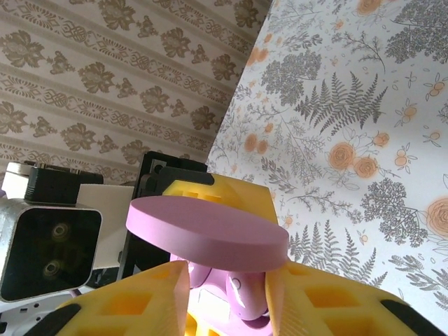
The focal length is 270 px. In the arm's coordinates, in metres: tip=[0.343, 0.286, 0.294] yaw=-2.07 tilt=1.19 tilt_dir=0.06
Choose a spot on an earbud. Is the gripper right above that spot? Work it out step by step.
Earbud: pixel (248, 302)
Spot straight below the gripper: (238, 272)
Offset right in the picture ≈ -0.001 m
Offset up in the picture ≈ -0.009 m
Picture right, in the arm's axes = (cos(yaw), sin(yaw)) = (cos(-2.07), sin(-2.07)) = (-0.479, -0.878)
Picture up, in the arm's axes = (-sin(yaw), cos(yaw)) = (0.878, -0.479)
Move = offset right × picture right + offset up × picture up = -0.001 × (-0.479, -0.878) + (-0.009) × (0.878, -0.479) = (-0.007, 0.005) m
Target = tip + move = (0.343, 0.286) + (-0.007, 0.005) = (0.336, 0.291) m
Length of the move = √((-0.007)² + 0.005²) = 0.009 m
Lined up (within 0.02 m)? 0.009 < 0.02, so yes
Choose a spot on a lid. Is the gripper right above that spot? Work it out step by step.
Lid: pixel (211, 234)
Spot straight below the gripper: (238, 272)
Offset right in the picture ≈ 0.017 m (measured in the arm's xy plane; from this camera angle, the point appears left of the landing spot)
Offset up in the picture ≈ 0.007 m
Picture right, in the arm's axes = (cos(yaw), sin(yaw)) = (cos(-2.07), sin(-2.07)) = (-0.479, -0.878)
Picture up, in the arm's axes = (-sin(yaw), cos(yaw)) = (0.878, -0.479)
Move = offset right × picture right + offset up × picture up = 0.017 × (-0.479, -0.878) + 0.007 × (0.878, -0.479) = (-0.002, -0.018) m
Target = tip + move = (0.343, 0.286) + (-0.002, -0.018) = (0.341, 0.268) m
Length of the move = √((-0.002)² + (-0.018)²) = 0.018 m
Lined up (within 0.02 m)? 0.018 < 0.02, so yes
